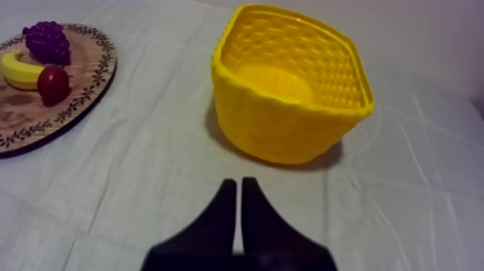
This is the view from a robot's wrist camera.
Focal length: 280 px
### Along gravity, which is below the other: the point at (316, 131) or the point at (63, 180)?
The point at (63, 180)

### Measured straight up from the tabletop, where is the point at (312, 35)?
3.2 inches

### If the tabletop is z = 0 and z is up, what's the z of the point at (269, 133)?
2.3 inches

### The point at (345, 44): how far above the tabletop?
3.7 inches

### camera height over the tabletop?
10.2 inches

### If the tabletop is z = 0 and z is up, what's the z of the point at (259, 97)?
4.1 inches

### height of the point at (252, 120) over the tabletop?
2.7 inches

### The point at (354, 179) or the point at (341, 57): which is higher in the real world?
The point at (341, 57)

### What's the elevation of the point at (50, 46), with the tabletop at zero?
1.2 inches

